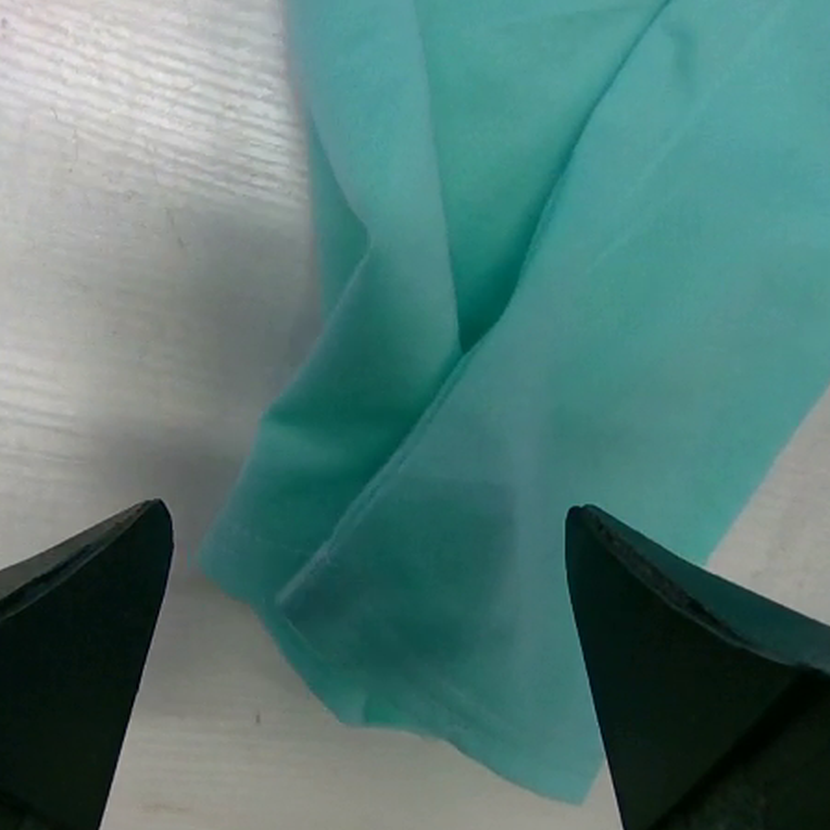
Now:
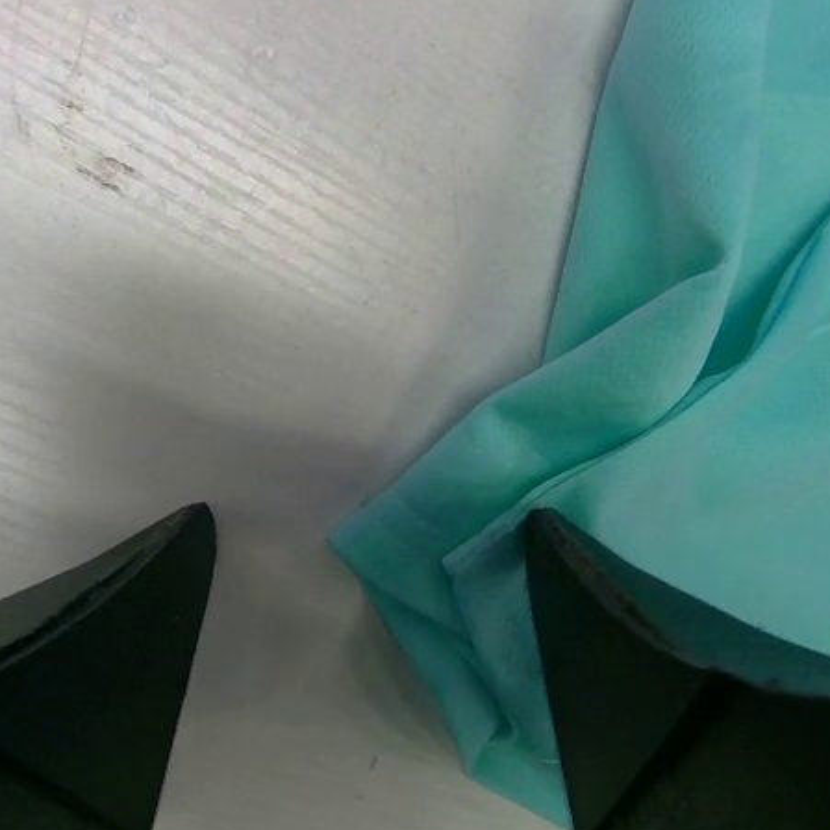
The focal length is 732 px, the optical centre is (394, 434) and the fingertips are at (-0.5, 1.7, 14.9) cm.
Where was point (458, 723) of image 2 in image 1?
[325, 696]
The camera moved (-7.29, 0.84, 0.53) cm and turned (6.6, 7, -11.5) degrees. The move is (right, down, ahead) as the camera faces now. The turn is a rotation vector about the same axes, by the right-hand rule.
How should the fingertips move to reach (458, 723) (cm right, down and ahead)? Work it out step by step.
Same point in image 1: (325, 696)
Lens distortion: small
Corrected for the turn = (325, 696) rotated by (-6.6, -7, 11.5) degrees = (164, 773)
Parallax in x = 164 - 458 = -294 px
Pixels from centre = 164 - 394 = -230 px
Depth = (focal length * move right - pixels from centre * move ahead) / parallax = (732 * (-7.29) - (-230) * 0.53) / (-294) = (-5336.28 - (-121.9)) / (-294) = -5214.38 / (-294) = 17.7 cm
Right of the camera = (x - centre x) * depth / focal length = (458 - 394) * 17.7 / 732 = 1.5 cm
Down from the camera = (y - centre y) * depth / focal length = (723 - 434) * 17.7 / 732 = 7.0 cm
From the fingertips = (right, down, depth) - fingertips = (1.5, 7.0, 17.7) - (-0.5, 1.7, 14.9) = (2.0, 5.3, 2.8) cm
Between the fingers? no
